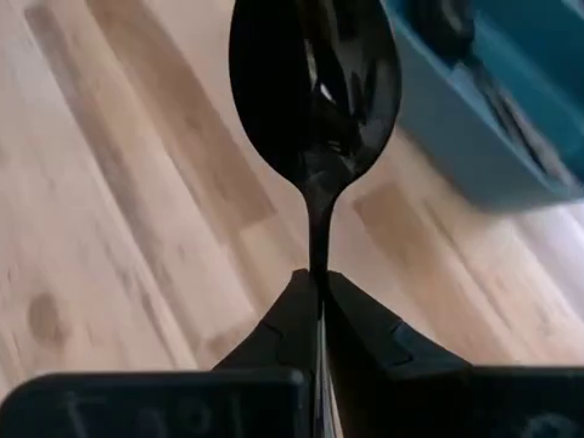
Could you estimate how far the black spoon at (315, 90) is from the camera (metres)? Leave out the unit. 0.094
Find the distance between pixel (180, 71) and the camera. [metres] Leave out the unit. 0.280
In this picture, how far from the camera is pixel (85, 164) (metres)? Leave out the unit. 0.254
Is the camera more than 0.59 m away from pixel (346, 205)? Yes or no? no
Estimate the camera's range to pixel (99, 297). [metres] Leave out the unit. 0.231
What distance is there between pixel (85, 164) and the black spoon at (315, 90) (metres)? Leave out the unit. 0.212
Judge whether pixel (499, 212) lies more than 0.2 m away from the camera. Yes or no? yes
